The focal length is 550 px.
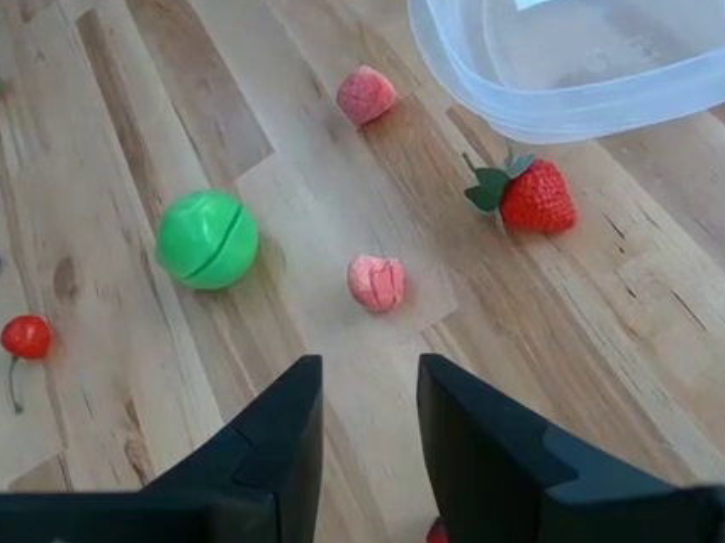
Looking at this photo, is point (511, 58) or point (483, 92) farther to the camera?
point (511, 58)

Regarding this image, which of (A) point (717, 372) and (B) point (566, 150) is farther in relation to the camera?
(B) point (566, 150)

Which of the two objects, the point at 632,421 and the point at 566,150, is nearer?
the point at 632,421

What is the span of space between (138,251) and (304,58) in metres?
0.153

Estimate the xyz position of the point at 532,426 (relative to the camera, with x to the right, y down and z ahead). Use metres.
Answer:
(0.023, 0.021, 0.075)

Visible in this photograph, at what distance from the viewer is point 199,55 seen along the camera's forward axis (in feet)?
1.183

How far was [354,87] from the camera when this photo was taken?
0.970ft

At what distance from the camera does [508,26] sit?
0.300 m

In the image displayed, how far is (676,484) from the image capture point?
0.686ft

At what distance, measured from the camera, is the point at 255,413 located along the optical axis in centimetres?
7.8

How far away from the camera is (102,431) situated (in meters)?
0.281

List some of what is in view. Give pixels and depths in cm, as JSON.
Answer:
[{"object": "strawberry", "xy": [528, 197], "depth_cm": 24.0}]

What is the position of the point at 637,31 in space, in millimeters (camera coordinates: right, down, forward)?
(133, -117, 279)

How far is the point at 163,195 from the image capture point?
0.326 meters

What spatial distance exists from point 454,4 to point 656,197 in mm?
156

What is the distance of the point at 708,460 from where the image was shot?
8.25 inches

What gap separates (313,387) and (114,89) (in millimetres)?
357

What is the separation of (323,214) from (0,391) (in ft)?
0.718
